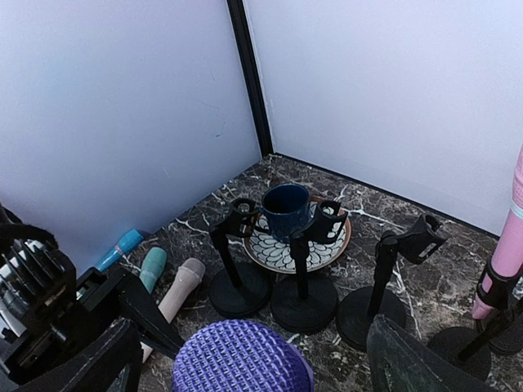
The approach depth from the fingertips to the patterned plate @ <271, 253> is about 36.2 centimetres.
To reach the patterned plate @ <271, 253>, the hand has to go right.
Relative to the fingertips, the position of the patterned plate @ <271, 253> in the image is higher.
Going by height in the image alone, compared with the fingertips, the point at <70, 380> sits lower.
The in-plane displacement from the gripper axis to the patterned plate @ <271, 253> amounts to 3.1 centimetres right and 23.5 centimetres down.
